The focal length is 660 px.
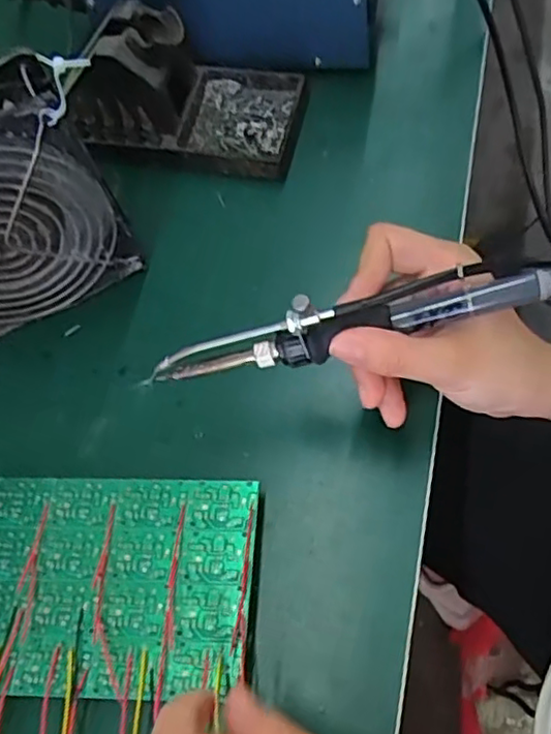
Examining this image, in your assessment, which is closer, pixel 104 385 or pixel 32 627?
pixel 32 627

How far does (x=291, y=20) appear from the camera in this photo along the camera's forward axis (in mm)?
437

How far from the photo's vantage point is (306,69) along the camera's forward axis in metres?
0.468

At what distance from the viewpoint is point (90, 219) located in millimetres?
370

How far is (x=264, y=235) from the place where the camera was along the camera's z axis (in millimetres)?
439

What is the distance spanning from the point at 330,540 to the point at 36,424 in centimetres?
17.7

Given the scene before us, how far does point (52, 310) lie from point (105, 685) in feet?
0.703

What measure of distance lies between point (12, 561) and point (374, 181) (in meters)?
0.312

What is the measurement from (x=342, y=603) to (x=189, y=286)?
21.9 cm

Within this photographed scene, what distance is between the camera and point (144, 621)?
0.995ft

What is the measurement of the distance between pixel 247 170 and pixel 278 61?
3.58 inches

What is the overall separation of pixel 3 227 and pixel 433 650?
0.857 meters

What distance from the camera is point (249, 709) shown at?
0.750 feet

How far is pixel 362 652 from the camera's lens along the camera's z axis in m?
0.287

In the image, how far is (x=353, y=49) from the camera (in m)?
0.448

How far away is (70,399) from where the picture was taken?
0.382 m

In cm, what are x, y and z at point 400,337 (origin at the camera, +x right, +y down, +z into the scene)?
(5.6, -1.1, 29.0)

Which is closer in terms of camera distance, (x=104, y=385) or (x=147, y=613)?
(x=147, y=613)

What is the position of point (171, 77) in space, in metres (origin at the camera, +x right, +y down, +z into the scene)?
(-0.059, -0.168, 0.423)

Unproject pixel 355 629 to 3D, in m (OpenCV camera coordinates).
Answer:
(0.037, 0.123, 0.293)
